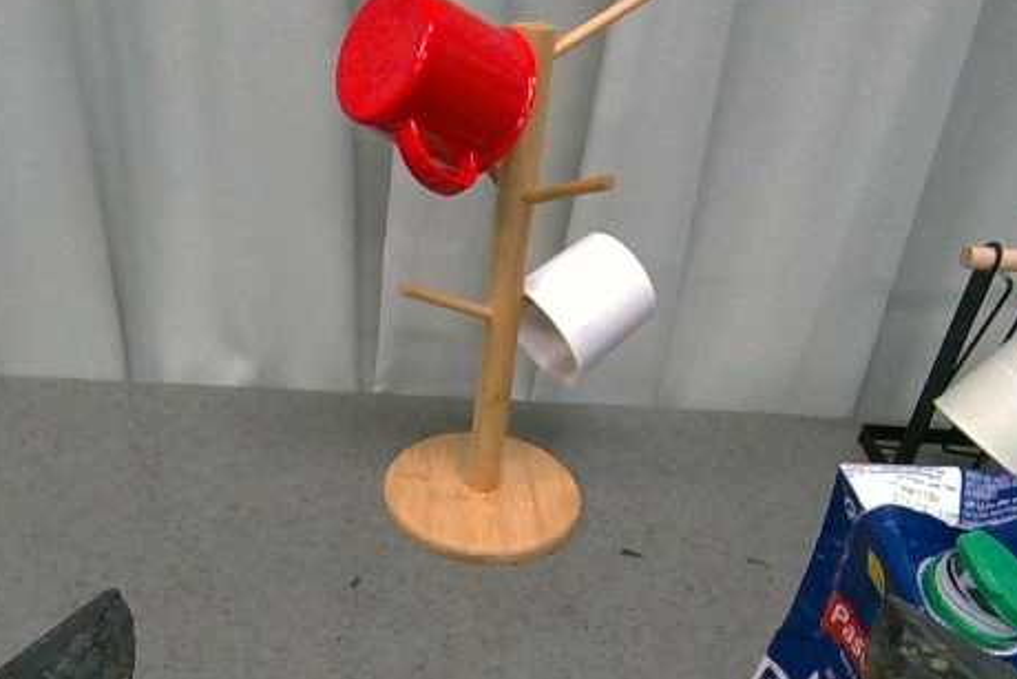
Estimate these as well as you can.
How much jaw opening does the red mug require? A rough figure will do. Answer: about 9 cm
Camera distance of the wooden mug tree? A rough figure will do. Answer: about 58 cm
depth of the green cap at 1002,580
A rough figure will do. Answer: about 24 cm
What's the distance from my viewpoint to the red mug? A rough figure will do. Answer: about 38 cm
